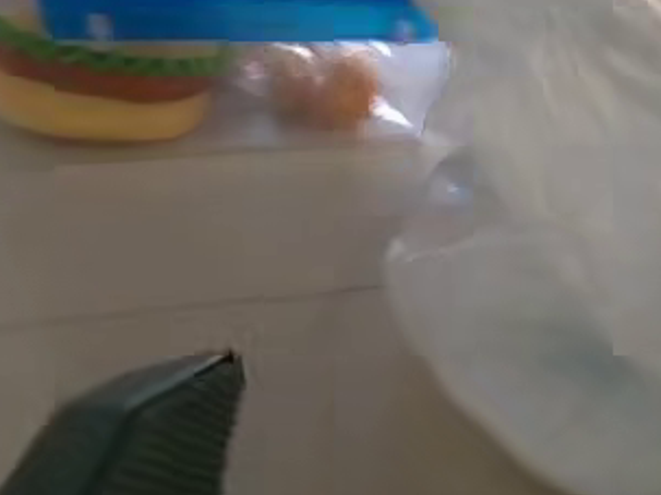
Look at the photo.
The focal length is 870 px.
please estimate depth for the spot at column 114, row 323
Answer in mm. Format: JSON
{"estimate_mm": 233}
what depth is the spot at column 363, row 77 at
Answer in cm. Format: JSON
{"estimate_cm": 38.7}
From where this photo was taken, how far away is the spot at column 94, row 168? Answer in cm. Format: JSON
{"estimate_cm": 30.2}
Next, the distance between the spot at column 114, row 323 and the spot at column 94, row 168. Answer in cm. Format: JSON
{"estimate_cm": 8.5}
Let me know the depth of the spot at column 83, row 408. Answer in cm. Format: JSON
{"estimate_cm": 7.7}
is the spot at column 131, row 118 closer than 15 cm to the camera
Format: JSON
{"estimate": false}
